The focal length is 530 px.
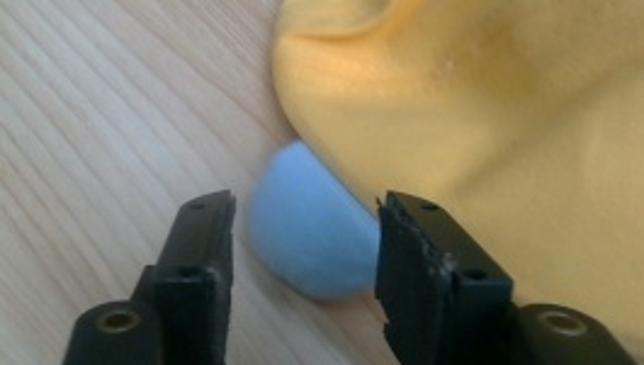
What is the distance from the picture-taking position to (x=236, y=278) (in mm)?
147

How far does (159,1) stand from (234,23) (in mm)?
27

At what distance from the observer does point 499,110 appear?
0.569 feet

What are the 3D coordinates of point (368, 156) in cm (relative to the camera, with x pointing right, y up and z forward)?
(1.4, 0.8, 16.6)

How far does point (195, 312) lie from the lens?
0.234ft

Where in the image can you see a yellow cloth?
(569,81)

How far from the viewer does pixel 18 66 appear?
14.9cm

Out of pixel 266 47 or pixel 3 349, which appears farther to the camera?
pixel 266 47

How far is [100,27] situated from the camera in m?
0.165

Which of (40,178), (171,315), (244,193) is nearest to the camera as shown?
(171,315)

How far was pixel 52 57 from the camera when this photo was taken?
154mm

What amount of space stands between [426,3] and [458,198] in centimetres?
6.3

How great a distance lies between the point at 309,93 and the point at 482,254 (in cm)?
10.2

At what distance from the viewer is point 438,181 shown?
0.170 meters

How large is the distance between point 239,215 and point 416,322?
0.082 m

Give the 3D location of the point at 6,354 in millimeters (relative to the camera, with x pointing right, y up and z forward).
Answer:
(-76, -41, 116)

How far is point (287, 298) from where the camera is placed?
0.151 m

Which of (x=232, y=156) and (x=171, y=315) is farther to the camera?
(x=232, y=156)
